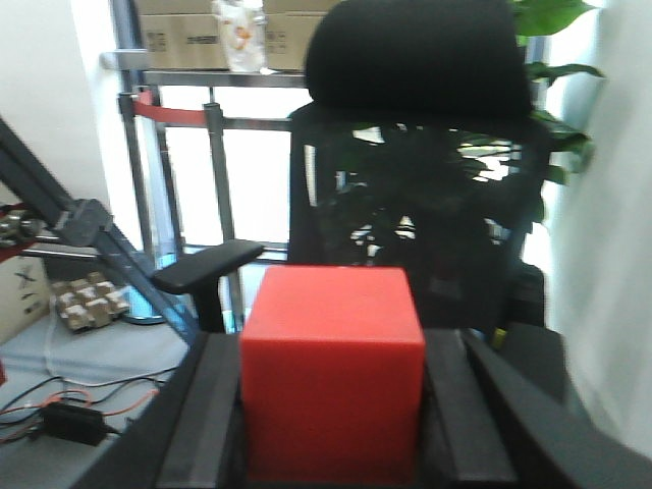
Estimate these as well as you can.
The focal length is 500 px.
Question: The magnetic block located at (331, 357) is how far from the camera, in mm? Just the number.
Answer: 85

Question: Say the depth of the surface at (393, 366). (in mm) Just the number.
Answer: 85

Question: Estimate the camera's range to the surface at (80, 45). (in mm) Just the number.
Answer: 1817

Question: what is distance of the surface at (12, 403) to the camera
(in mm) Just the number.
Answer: 1555

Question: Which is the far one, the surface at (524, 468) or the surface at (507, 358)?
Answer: surface at (507, 358)

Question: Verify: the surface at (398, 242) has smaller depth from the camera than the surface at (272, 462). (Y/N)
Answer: N

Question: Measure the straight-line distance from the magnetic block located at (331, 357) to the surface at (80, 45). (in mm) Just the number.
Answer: 2057

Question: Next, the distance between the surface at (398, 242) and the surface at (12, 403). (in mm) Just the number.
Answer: 1367

